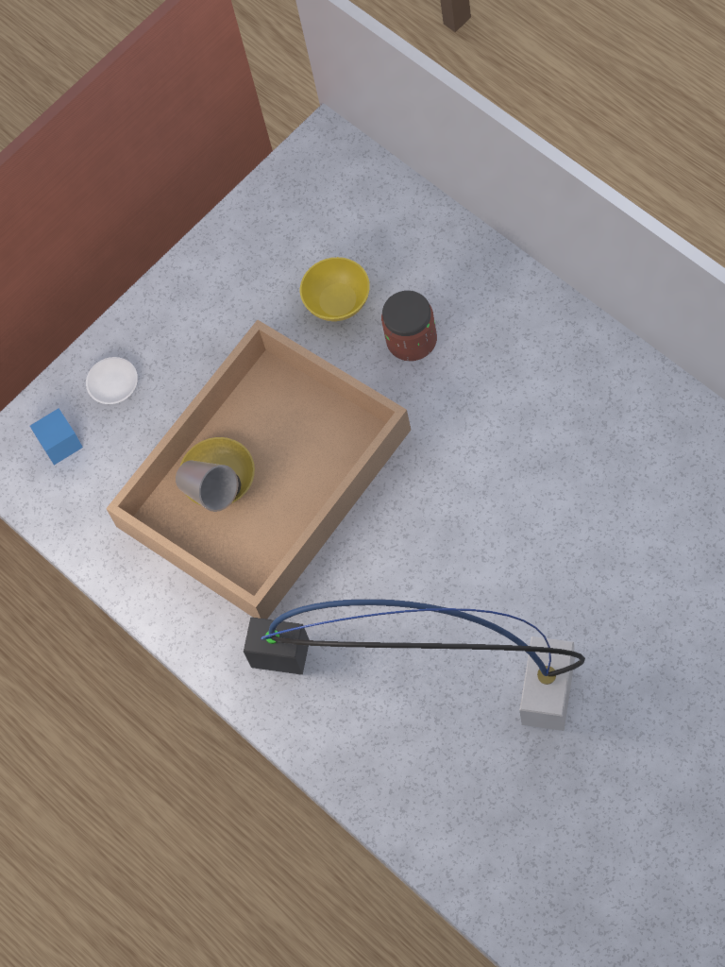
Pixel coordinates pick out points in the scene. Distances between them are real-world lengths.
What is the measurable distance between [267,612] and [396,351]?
0.48 metres

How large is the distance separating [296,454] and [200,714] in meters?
0.76

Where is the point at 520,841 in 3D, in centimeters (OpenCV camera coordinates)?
(23.3, 52.9, 312.9)

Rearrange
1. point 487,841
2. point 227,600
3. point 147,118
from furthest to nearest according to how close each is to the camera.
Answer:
point 147,118 → point 227,600 → point 487,841

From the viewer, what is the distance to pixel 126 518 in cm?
333.1

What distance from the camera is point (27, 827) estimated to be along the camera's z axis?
154.50 inches

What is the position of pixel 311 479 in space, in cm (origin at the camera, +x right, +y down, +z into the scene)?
(-8.1, -0.7, 340.2)

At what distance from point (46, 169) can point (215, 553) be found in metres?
0.75

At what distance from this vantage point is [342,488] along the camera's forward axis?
3.31 meters

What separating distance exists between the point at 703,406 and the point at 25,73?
194.0cm

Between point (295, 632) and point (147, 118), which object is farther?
point (147, 118)

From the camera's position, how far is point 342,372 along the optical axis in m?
3.39

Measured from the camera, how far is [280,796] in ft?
12.78

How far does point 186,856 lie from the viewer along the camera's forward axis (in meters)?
3.87

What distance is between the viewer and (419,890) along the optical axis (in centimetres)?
311.6

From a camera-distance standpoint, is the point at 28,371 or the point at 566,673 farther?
the point at 28,371

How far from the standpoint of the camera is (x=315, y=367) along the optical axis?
342.1 centimetres
